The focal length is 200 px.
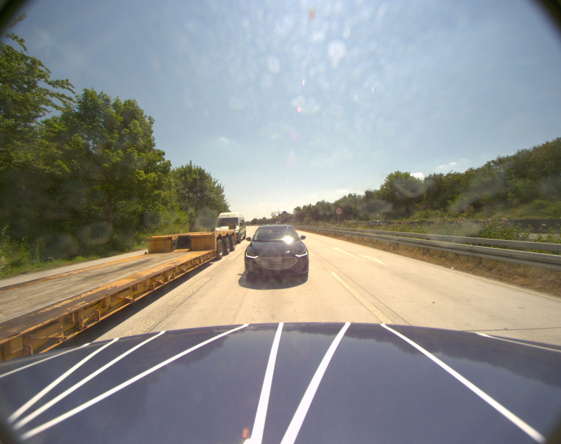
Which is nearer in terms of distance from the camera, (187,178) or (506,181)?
(506,181)

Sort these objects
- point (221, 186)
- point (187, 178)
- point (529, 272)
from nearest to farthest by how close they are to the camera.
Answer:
point (529, 272), point (187, 178), point (221, 186)

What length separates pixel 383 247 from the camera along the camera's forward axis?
10402mm

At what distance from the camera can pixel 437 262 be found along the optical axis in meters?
6.94

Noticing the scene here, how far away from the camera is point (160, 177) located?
16107 millimetres

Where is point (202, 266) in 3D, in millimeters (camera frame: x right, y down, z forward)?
(-2660, 1439, 6657)

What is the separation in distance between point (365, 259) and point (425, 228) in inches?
161

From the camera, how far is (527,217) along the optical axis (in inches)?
639

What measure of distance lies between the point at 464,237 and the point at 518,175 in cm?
2287

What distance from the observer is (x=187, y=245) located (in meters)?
8.42

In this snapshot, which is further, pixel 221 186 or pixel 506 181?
pixel 221 186

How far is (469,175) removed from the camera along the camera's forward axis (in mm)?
24551

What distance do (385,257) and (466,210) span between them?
20647 millimetres

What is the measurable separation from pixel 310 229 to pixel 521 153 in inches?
918

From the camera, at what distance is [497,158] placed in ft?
71.2

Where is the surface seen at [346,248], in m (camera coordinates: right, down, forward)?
(3.90, 1.43, 11.86)

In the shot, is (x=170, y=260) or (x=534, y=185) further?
(x=534, y=185)

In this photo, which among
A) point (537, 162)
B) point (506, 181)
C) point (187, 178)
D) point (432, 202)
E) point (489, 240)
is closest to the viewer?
point (489, 240)

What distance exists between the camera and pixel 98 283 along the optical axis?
4.16 metres

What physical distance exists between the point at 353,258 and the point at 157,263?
24.8ft

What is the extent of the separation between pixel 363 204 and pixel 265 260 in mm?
47402

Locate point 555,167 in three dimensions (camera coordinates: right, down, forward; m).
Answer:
(23.29, -4.79, 16.76)

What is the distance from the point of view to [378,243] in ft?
38.7
